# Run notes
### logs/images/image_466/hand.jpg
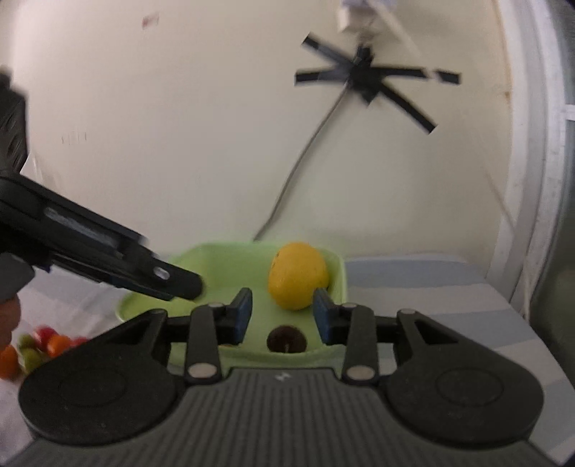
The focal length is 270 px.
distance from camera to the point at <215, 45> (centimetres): 29.4
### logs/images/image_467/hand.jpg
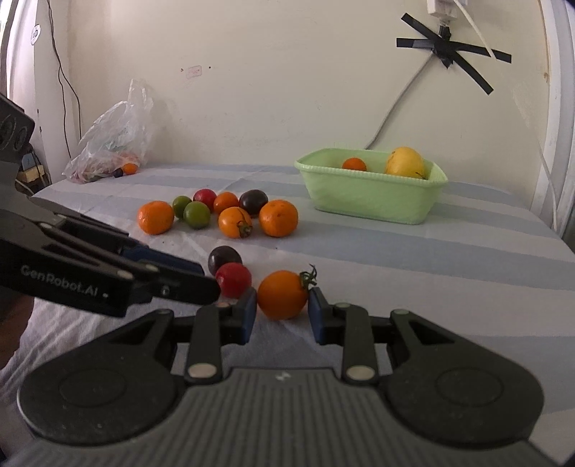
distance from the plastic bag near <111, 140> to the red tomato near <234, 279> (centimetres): 56.0
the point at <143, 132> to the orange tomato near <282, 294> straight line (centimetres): 60.4
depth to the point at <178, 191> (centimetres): 39.3
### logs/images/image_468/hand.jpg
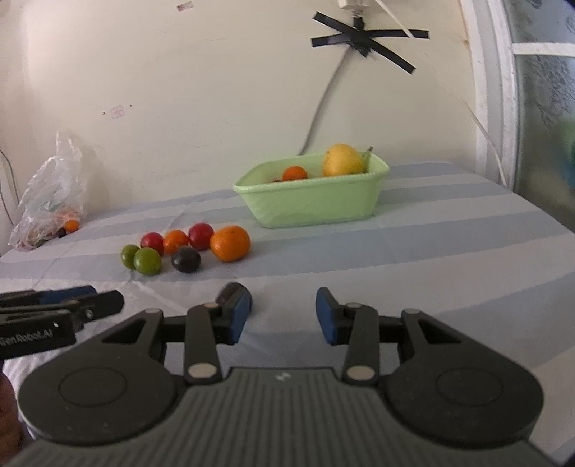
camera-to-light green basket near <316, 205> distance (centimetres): 27.0
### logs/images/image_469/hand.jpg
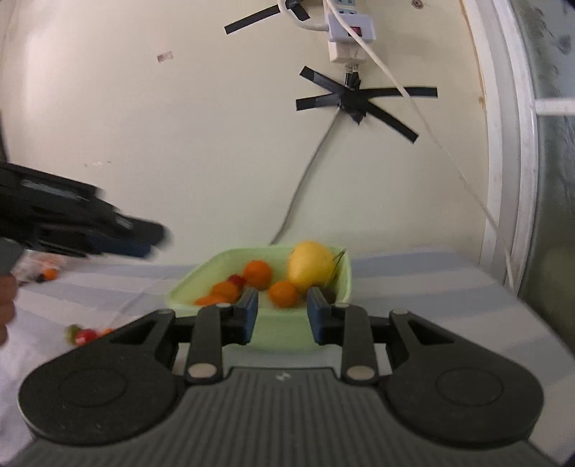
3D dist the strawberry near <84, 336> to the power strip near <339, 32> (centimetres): 47.5
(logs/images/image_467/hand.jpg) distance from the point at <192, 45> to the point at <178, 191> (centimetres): 35.5
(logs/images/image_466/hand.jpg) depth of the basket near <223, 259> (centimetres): 30.4
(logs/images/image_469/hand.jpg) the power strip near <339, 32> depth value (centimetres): 27.2
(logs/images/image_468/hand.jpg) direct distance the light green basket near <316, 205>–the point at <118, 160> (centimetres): 47.8
